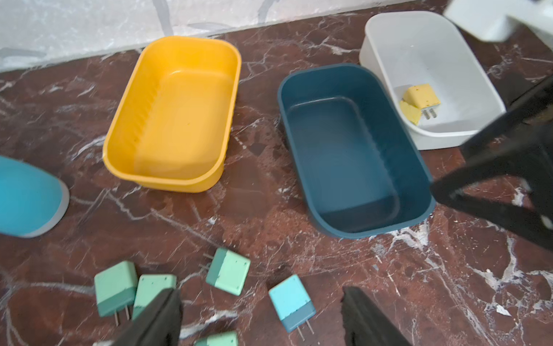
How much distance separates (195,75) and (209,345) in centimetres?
39.3

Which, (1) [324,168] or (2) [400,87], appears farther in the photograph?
(2) [400,87]

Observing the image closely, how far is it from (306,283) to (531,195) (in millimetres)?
249

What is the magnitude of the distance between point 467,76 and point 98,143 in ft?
2.04

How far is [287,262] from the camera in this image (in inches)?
13.22

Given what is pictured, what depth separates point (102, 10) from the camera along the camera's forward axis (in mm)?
417

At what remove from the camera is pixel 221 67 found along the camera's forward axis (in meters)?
0.43

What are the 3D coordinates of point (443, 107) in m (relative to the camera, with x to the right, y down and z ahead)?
(0.297, -0.110, 0.454)

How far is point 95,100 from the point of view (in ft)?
1.34

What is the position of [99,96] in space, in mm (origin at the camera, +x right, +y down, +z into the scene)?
(-320, -129, 412)

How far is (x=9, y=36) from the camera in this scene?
40.2 cm

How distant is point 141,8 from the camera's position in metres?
0.44

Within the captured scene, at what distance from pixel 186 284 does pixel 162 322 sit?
0.865ft

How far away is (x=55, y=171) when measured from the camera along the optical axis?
354mm

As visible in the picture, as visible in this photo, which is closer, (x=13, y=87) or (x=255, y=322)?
(x=255, y=322)

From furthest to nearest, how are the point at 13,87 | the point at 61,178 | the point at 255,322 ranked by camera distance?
1. the point at 13,87
2. the point at 61,178
3. the point at 255,322

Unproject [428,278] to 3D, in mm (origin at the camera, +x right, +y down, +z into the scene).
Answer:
(199, 129, 343)

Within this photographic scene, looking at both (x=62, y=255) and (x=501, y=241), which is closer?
(x=62, y=255)

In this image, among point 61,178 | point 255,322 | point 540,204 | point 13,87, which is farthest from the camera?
point 13,87

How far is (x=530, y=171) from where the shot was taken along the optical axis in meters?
0.12

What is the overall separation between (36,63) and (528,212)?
703 mm

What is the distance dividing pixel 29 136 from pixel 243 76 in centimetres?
37.2

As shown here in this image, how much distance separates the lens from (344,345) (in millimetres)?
306
